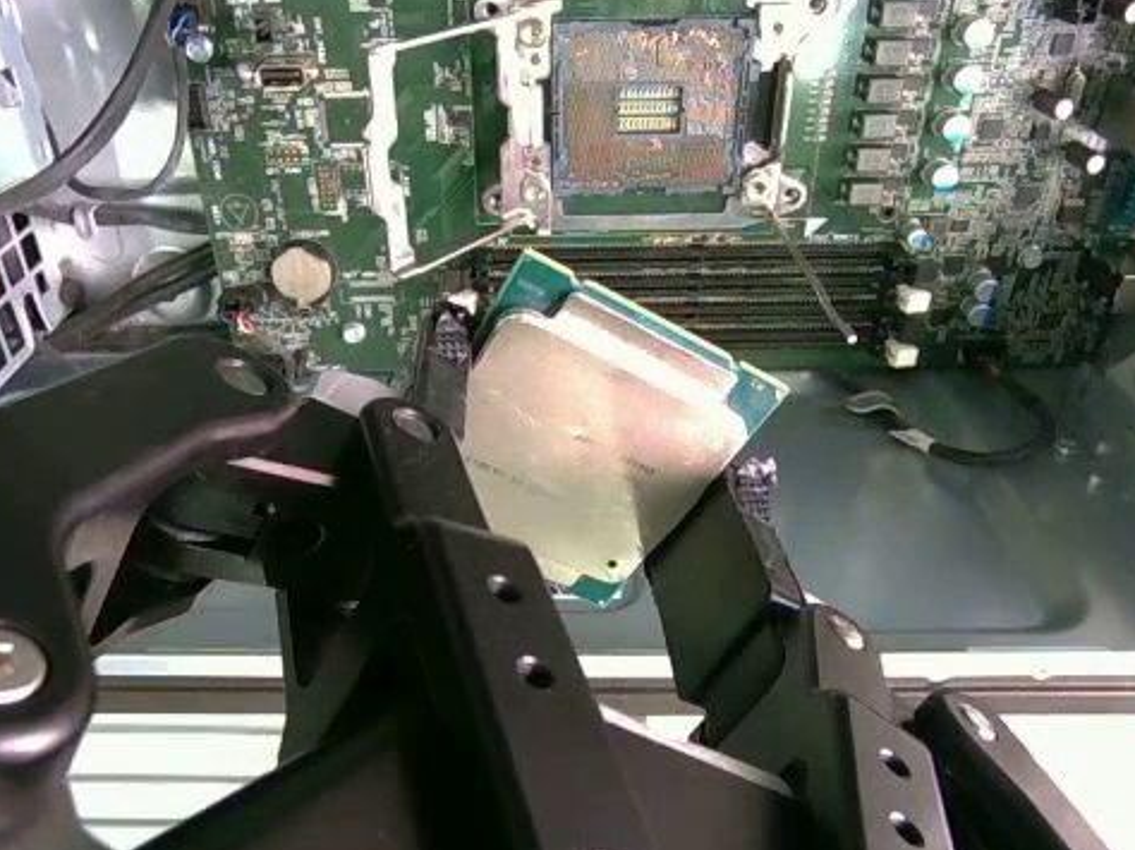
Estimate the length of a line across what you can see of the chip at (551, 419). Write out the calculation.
Actual size ≈ 4.2 cm
Endpoints: (470, 376), (698, 499)
Size in the image = √((698 - 470)² + (499 - 376)²) = 259 px
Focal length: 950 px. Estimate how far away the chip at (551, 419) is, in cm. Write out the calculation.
Depth = focal length · actual size / size in the image = 950 · 4.2 / 259 = 15.4 cm
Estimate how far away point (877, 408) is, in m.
0.318
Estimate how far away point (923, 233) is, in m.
0.302
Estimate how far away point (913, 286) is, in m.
0.302
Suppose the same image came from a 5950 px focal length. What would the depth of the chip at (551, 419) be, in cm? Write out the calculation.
Depth = focal length · actual size / size in the image = 5950 · 4.2 / 259 = 96.5 cm
